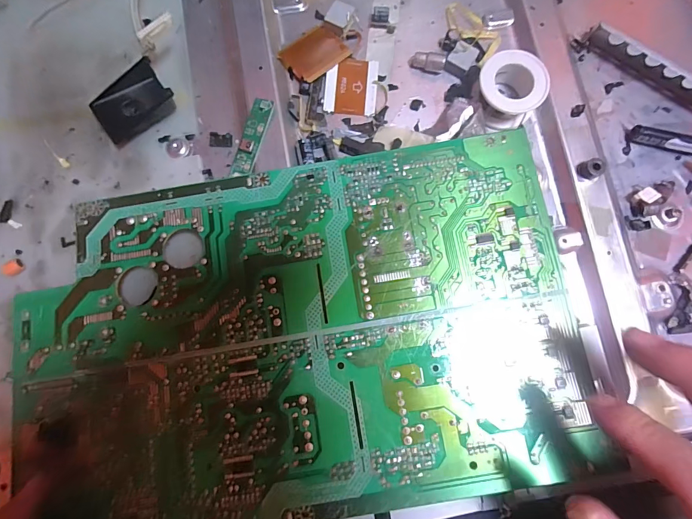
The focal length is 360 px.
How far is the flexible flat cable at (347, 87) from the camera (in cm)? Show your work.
Endpoints: (350, 58), (350, 115)
Physical size ~ 3.8 cm
Size in pixels = 115 - 58 = 57 px
Depth = focal length * physical size / size in pixels = 360 * 3.8 / 57 = 24.0 cm
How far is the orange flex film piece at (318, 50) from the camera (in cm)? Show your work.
Endpoints: (287, 71), (339, 36)
Physical size ~ 4.3 cm
Size in pixels = sqrt((339 - 287)**2 + (71 - 36)**2) = 63 px
Depth = focal length * physical size / size in pixels = 360 * 4.3 / 63 = 24.6 cm
